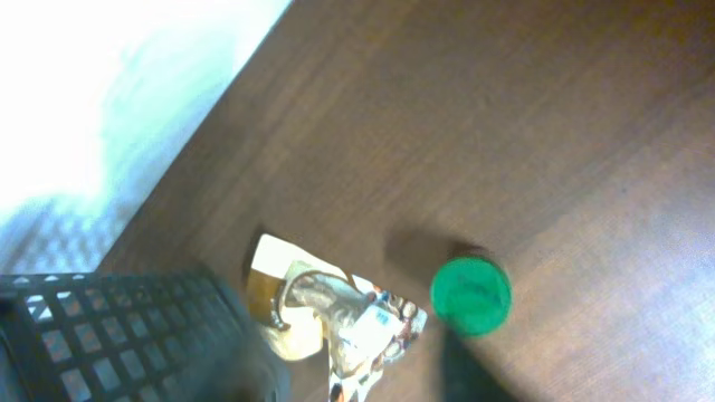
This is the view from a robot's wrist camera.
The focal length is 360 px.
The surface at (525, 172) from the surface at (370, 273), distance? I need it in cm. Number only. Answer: 20.1
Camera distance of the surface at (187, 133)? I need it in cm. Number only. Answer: 53.2
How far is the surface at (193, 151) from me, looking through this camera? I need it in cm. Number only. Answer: 53.7
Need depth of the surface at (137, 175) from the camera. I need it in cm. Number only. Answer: 52.9
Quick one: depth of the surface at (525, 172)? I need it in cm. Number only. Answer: 36.5
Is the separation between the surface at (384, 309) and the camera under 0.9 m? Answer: yes
